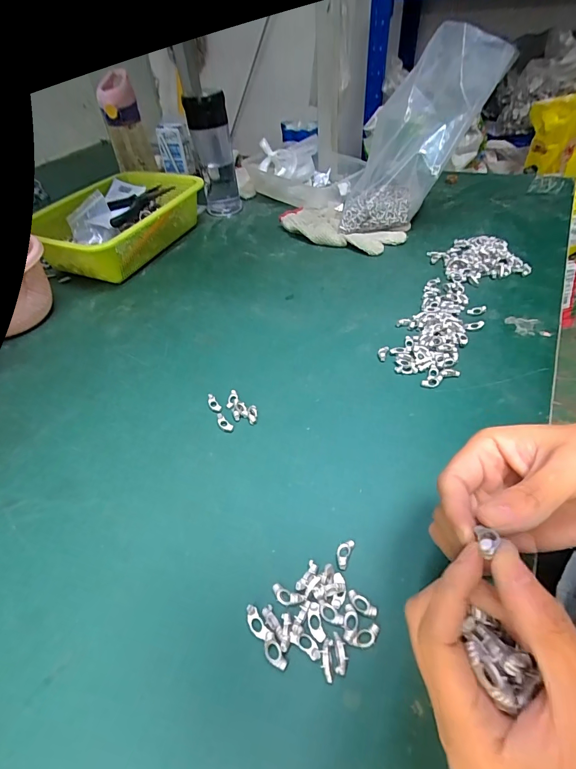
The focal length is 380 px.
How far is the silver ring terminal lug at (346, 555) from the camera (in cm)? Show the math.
Edges: (352, 539), (340, 570)
Physical size ≈ 2.3 cm
Size in pixels = √((352 − 340)² + (570 − 539)²) = 33 px
Distance from the camera = focal length × physical size / size in pixels = 380 × 2.3 / 33 = 26.5 cm
